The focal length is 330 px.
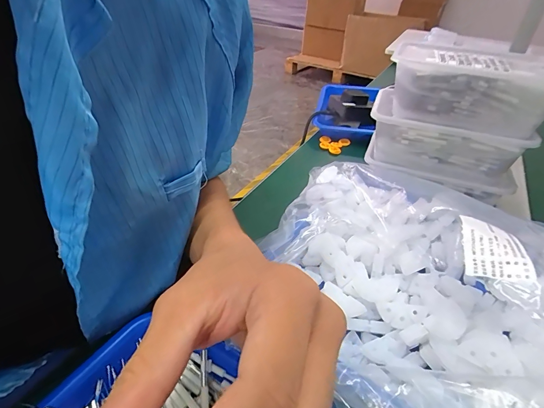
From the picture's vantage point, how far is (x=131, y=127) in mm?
191

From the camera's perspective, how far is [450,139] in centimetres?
34.8

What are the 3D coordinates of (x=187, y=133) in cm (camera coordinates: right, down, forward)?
(-5.6, -4.7, 21.7)

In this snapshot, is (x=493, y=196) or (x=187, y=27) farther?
(x=493, y=196)

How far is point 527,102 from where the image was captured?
0.998ft

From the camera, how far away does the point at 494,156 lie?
35.0 centimetres

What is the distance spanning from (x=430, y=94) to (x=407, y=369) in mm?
256

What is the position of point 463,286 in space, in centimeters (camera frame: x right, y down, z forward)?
(17.4, 7.5, 29.7)

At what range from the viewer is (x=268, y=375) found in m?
0.10

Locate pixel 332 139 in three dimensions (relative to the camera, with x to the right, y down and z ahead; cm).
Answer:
(10.7, -11.4, 58.1)

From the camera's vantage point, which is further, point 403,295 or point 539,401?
point 403,295

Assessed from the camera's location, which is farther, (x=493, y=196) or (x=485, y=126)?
(x=493, y=196)

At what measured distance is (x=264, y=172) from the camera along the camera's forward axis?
171.6 centimetres

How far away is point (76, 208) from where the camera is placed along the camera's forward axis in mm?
160

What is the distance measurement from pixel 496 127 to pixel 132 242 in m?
0.35

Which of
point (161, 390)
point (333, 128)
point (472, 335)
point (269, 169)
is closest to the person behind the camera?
point (161, 390)

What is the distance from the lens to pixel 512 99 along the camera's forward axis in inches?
12.26

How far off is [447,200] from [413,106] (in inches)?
4.17

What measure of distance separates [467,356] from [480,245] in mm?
77

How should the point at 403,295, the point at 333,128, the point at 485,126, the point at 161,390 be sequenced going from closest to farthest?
the point at 161,390
the point at 403,295
the point at 485,126
the point at 333,128

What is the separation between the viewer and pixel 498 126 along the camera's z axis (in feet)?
1.08

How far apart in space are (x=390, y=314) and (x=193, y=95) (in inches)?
8.88

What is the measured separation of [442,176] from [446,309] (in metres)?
0.17
